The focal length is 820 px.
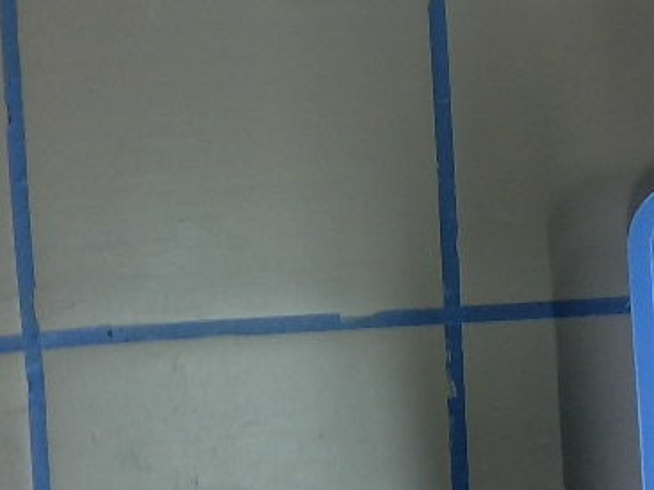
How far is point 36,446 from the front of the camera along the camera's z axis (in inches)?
19.30

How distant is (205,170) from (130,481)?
0.19 m

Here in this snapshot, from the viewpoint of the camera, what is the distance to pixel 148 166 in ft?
1.57

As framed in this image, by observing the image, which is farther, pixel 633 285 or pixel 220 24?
pixel 220 24

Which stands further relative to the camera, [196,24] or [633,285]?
[196,24]

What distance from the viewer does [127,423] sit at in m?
0.49

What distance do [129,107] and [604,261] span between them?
28.7 centimetres

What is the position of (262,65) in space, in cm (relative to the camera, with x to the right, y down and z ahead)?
(-3.6, -10.3, 47.4)

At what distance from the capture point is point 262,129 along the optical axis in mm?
475

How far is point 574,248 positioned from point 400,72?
0.469 feet

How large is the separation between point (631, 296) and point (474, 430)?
11.8cm

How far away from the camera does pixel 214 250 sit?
48.0 centimetres

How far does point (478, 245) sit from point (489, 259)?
0.01 m

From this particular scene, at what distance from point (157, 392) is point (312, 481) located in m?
0.10

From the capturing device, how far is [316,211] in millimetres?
476

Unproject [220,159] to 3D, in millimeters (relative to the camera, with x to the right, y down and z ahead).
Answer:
(-61, -49, 478)

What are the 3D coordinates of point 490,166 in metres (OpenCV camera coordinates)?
(0.094, -0.045, 0.468)

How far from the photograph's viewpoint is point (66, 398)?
1.601 feet

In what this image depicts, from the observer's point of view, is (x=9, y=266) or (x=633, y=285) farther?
(x=9, y=266)

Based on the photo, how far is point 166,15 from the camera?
47.6 centimetres

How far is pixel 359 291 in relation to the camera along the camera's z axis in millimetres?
476
